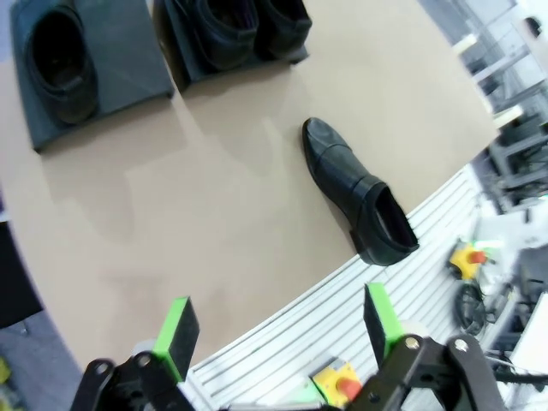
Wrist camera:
Say whether the spot at pixel (56, 281) sits closer to the lens than the spot at pixel (170, 323) does.
[A] Yes
[B] No
B
What is the distance between the camera and the spot at pixel (139, 100)?
[A] 0.367 metres
[B] 0.204 metres
[C] 0.113 metres
A
Please verify whether the lens is less than 0.7 metres from the spot at pixel (216, 263).
[A] Yes
[B] No
A
How distant is the spot at pixel (56, 281) from the spot at pixel (170, 323)?
[A] 0.719 metres
[B] 0.342 metres
B
